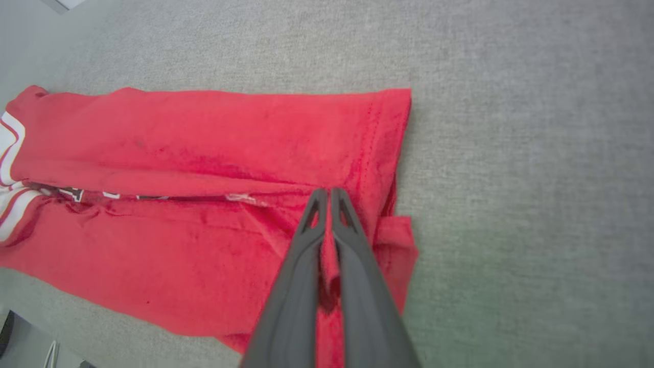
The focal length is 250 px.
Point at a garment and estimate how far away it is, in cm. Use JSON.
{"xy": [160, 180], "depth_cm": 15.3}
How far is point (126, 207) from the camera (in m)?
0.166
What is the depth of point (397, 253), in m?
0.110
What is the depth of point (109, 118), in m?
0.187
